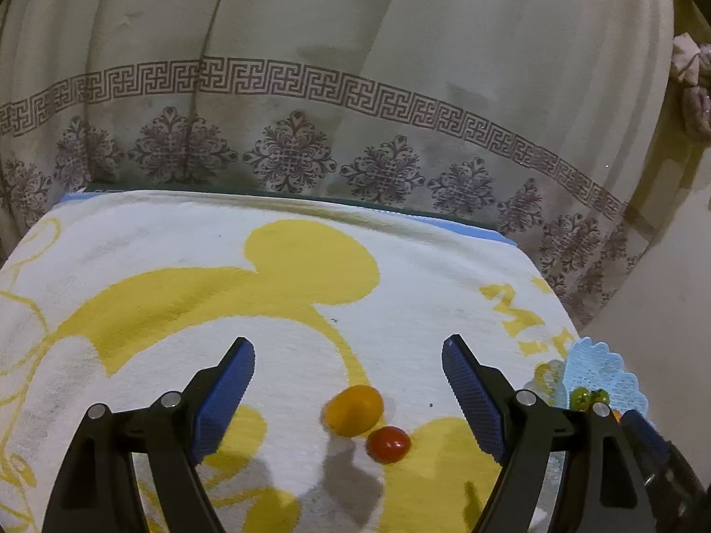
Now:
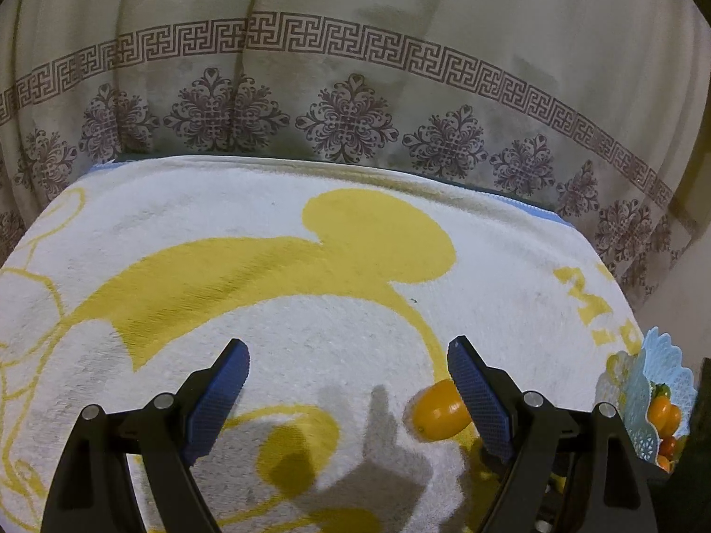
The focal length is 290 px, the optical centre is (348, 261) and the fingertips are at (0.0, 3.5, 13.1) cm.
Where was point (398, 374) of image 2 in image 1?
[313, 380]
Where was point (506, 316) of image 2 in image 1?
[422, 331]
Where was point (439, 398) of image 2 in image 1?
[348, 401]
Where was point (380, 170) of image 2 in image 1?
[314, 202]
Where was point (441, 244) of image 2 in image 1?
[367, 268]
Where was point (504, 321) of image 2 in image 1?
[420, 336]
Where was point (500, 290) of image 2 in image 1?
[419, 308]
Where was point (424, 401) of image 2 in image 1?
[336, 403]
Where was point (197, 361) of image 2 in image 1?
[157, 370]
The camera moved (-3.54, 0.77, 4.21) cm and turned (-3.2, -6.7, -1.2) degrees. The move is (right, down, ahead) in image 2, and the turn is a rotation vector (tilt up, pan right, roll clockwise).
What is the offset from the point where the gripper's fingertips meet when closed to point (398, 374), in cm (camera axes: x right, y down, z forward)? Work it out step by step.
Same point in image 1: (313, 380)
Lens distortion: too large to triangulate
Depth ~ 17.8 cm
Right of the camera ~ 3.3 cm
Down from the camera ~ 7.4 cm
Offset = (right, down, depth) - fingertips = (3.3, 7.4, 17.8) - (0.0, 3.5, 13.1) = (3.3, 3.9, 4.7) cm
Would the fingertips close on that exact spot? no
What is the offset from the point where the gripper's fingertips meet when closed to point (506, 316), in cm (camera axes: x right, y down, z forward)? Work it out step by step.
Same point in image 1: (422, 331)
Lens distortion: too large to triangulate
Depth ~ 22.7 cm
Right of the camera ~ 14.1 cm
Down from the camera ~ 4.9 cm
Offset = (right, down, depth) - fingertips = (14.1, 4.9, 22.7) - (0.0, 3.5, 13.1) = (14.1, 1.4, 9.6) cm
Would the fingertips close on that exact spot? no
